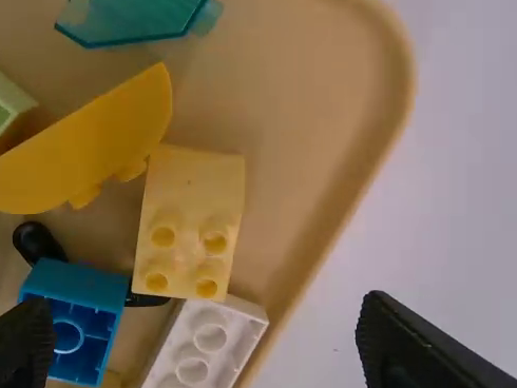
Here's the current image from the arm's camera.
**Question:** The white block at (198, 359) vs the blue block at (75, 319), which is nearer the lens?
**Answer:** blue block

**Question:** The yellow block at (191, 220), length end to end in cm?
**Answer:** 5.0

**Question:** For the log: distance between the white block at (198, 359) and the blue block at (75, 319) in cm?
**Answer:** 5.3

